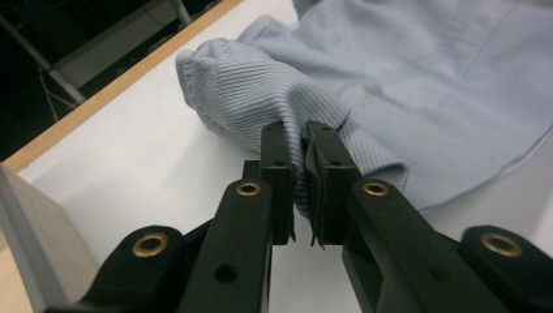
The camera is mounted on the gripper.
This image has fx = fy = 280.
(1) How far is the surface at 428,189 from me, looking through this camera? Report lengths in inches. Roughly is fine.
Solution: About 7 inches
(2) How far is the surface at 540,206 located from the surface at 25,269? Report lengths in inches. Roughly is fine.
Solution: About 10 inches
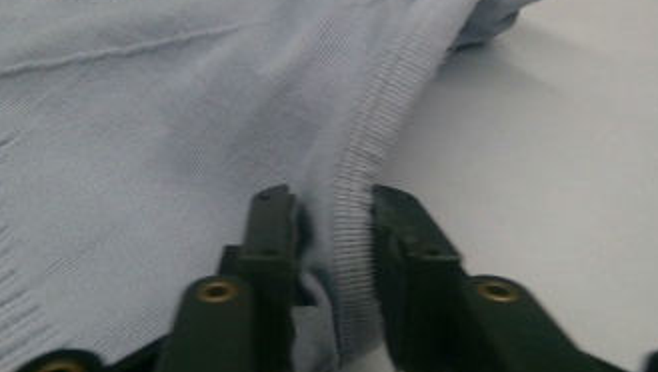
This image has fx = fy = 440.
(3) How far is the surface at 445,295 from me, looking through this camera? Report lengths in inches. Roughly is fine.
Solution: About 3 inches
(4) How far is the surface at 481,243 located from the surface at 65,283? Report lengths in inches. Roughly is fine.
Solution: About 5 inches
